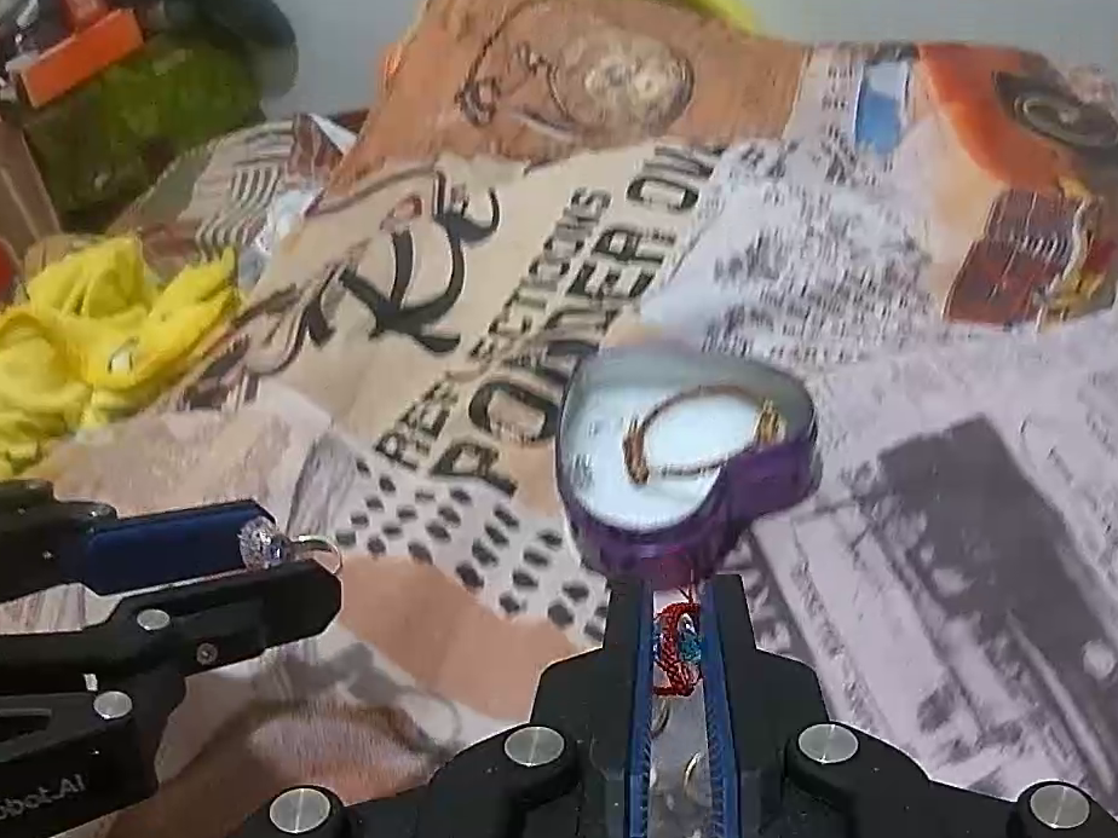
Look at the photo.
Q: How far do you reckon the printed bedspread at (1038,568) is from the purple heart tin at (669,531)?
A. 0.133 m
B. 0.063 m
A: A
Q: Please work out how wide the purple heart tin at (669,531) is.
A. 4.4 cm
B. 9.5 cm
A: B
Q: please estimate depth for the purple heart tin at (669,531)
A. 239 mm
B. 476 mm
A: A
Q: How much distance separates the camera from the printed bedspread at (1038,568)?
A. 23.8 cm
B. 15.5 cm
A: A
